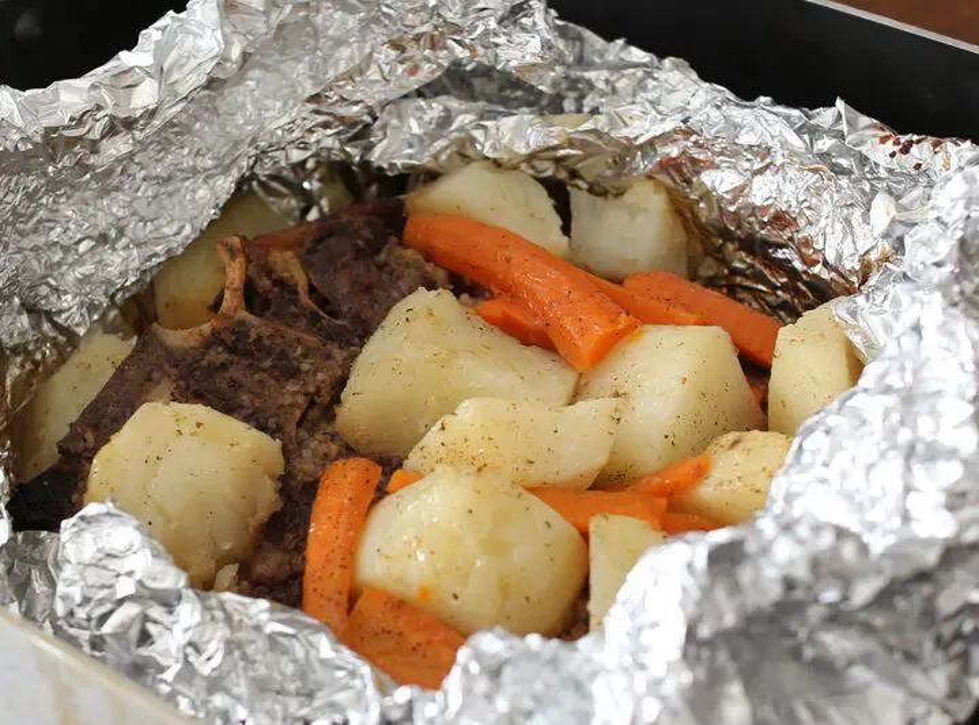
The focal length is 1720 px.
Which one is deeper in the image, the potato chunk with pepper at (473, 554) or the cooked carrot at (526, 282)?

cooked carrot

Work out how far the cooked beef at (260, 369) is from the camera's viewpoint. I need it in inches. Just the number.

17.6

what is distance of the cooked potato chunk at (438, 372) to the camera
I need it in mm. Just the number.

435

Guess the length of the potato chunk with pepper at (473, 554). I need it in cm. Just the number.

5.0

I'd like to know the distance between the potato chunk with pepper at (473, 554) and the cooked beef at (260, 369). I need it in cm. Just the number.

9.5

